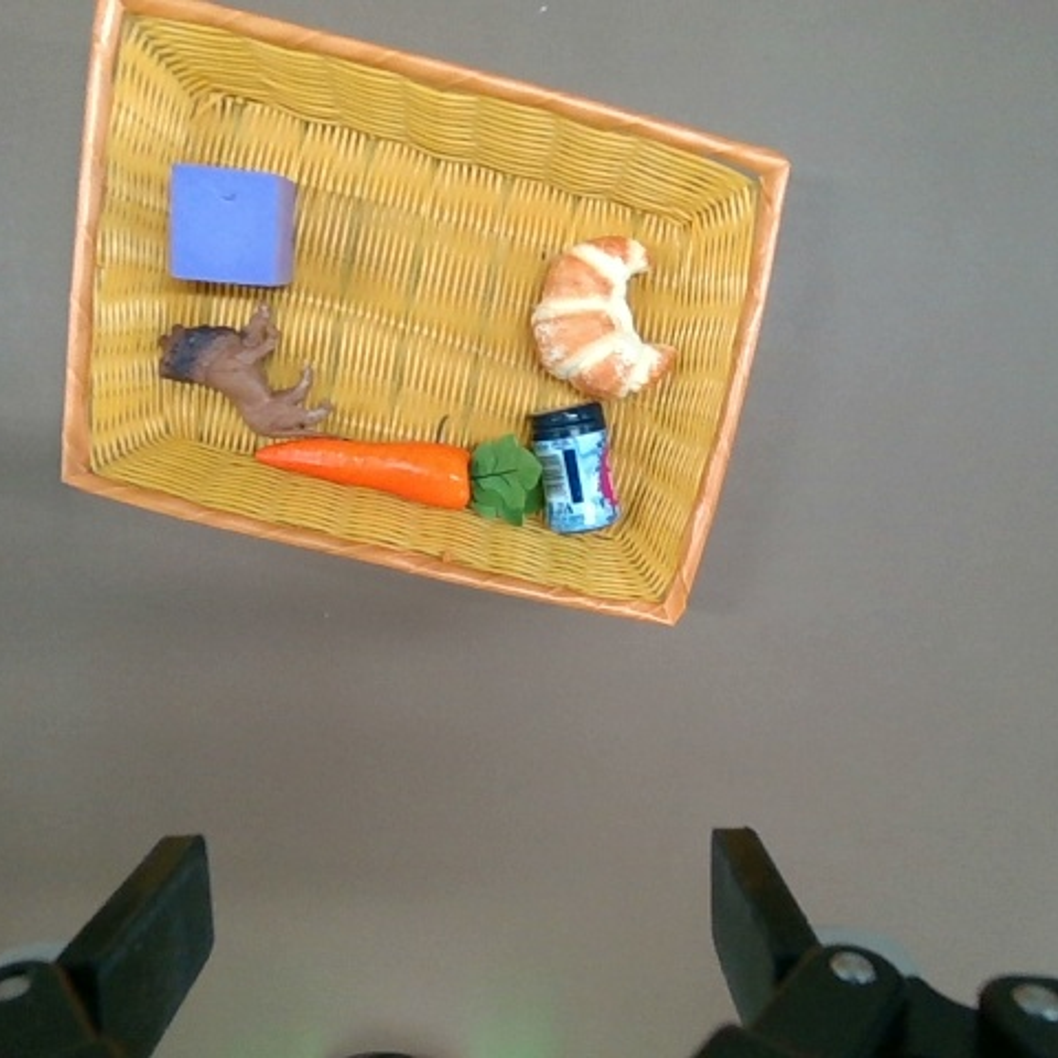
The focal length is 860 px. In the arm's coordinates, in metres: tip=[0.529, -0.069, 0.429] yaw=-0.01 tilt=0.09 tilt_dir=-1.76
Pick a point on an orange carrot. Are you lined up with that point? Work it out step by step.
Orange carrot: pixel (424, 472)
Spot straight below the gripper: (506, 506)
Error right in the image ≈ -0.052 m
Error up in the image ≈ 0.020 m
Image right, in the arm's axes = (cos(yaw), sin(yaw)) = (cos(-0.01), sin(-0.01)) = (1.000, -0.010)
Image up, in the arm's axes = (-sin(yaw), cos(yaw)) = (0.010, 1.000)
Move = error right · image right + error up · image up = -0.052 · (1.000, -0.010) + 0.020 · (0.010, 1.000) = (-0.052, 0.021) m
Target = tip + move = (0.529, -0.069) + (-0.052, 0.021) = (0.477, -0.048) m
Length of the move = √((-0.052)² + 0.021²) = 0.056 m
Lined up (within 0.02 m)? 0.056 ≥ 0.02, so no
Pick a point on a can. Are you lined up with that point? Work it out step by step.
Can: pixel (571, 435)
Spot straight below the gripper: (506, 506)
Error right in the image ≈ 0.042 m
Error up in the image ≈ 0.043 m
Image right, in the arm's axes = (cos(yaw), sin(yaw)) = (cos(-0.01), sin(-0.01)) = (1.000, -0.010)
Image up, in the arm's axes = (-sin(yaw), cos(yaw)) = (0.010, 1.000)
Move = error right · image right + error up · image up = 0.042 · (1.000, -0.010) + 0.043 · (0.010, 1.000) = (0.042, 0.043) m
Target = tip + move = (0.529, -0.069) + (0.042, 0.043) = (0.571, -0.026) m
Length of the move = √(0.042² + 0.043²) = 0.060 m
Lined up (within 0.02 m)? 0.060 ≥ 0.02, so no
